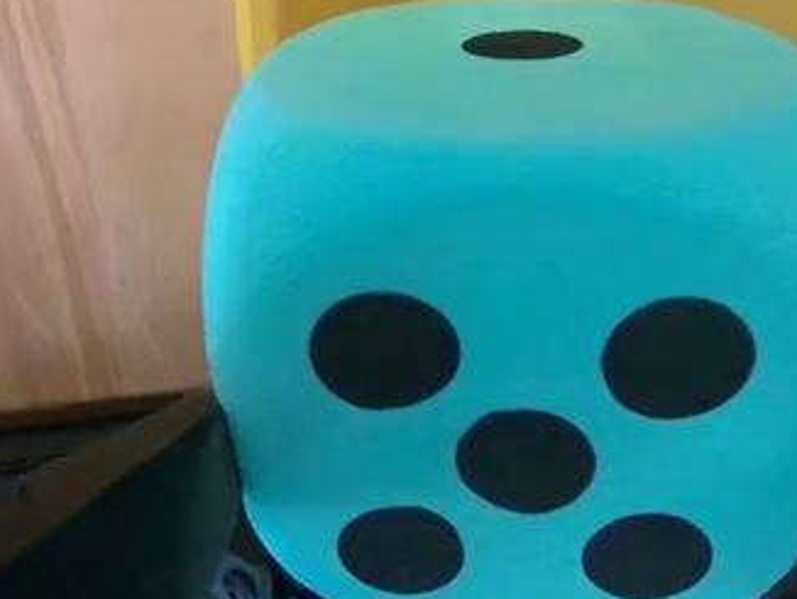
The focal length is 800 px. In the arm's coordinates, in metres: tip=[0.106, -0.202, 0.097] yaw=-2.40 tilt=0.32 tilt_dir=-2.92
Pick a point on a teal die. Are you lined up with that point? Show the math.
Teal die: pixel (531, 319)
Where the gripper would land: (537, 411)
Gap right in the image ≈ -0.006 m
Gap up in the image ≈ 0.025 m
Image right, in the arm's axes = (cos(yaw), sin(yaw)) = (cos(-2.40), sin(-2.40)) = (-0.737, -0.675)
Image up, in the arm's axes = (-sin(yaw), cos(yaw)) = (0.675, -0.737)
Move = gap right × image right + gap up × image up = -0.006 × (-0.737, -0.675) + 0.025 × (0.675, -0.737) = (0.021, -0.014) m
Target = tip + move = (0.106, -0.202) + (0.021, -0.014) = (0.127, -0.216) m
Distance to move = √(0.021² + (-0.014)²) = 0.025 m
Lined up (within 0.02 m)? 0.025 ≥ 0.02, so no
